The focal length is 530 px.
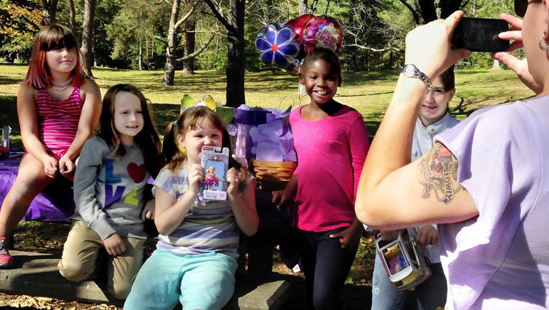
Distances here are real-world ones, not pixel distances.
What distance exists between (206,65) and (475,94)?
2530cm

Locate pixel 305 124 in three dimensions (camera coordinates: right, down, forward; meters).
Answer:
(0.18, -0.18, 3.11)

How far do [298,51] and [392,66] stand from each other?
115 feet

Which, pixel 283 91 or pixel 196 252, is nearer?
pixel 196 252

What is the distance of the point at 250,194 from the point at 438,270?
1.05 meters

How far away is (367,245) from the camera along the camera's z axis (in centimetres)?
536

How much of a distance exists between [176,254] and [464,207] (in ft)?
6.74

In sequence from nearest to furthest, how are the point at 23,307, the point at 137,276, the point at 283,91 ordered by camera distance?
1. the point at 137,276
2. the point at 23,307
3. the point at 283,91

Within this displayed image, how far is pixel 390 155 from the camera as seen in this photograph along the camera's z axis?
1.23 m

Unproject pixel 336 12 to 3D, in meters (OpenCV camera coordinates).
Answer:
(2.99, -6.86, 25.77)

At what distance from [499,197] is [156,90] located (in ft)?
68.0

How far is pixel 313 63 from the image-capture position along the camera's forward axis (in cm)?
315

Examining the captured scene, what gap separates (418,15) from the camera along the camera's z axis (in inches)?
276

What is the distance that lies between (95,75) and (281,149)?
93.7 ft

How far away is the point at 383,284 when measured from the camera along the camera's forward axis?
9.07 ft

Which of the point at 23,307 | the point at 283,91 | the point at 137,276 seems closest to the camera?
the point at 137,276

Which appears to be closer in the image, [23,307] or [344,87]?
[23,307]

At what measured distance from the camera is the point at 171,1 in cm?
3116

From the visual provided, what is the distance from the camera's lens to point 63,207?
3451 mm

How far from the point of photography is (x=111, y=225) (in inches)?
123

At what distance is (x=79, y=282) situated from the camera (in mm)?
3068

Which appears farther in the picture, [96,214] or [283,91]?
[283,91]

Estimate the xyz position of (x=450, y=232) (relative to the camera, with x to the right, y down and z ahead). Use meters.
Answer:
(0.39, 0.17, 1.17)
